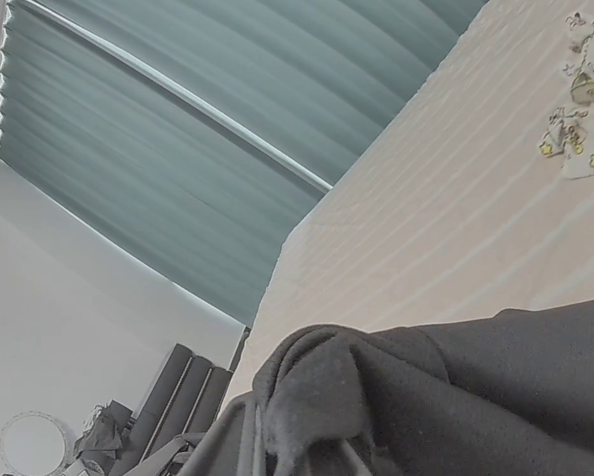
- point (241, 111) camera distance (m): 1.73
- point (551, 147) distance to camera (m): 0.41
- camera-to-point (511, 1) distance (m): 0.78
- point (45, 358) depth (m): 1.97
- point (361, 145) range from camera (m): 1.73
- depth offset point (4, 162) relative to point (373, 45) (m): 0.88
